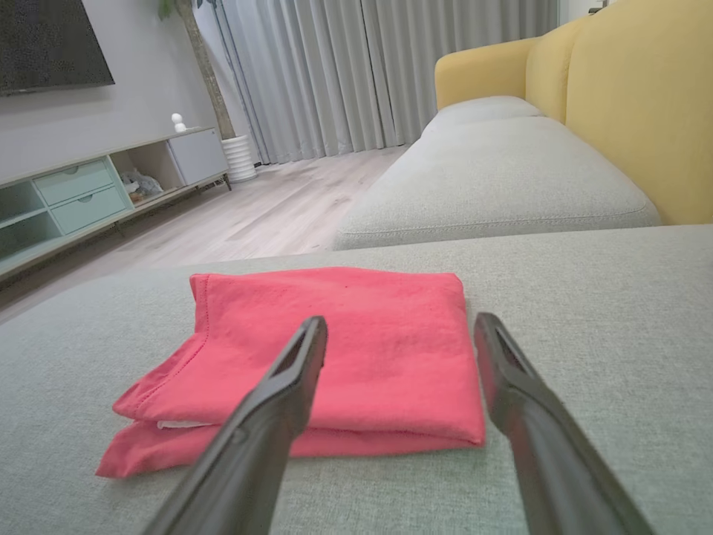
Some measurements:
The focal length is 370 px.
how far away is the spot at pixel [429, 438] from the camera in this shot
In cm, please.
17.8 cm
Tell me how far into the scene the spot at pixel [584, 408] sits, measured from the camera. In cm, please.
17.7 cm
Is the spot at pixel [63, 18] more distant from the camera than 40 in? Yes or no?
yes
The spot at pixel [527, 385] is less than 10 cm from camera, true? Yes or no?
yes
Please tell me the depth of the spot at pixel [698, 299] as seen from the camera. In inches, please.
9.1 in
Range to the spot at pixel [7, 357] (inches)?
15.6 in
